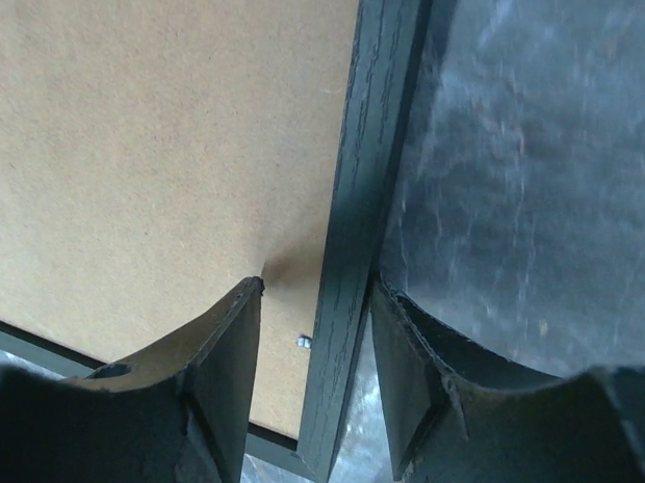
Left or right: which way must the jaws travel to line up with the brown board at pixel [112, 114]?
left

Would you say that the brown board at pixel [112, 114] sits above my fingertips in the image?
yes

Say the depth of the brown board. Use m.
roughly 0.157 meters

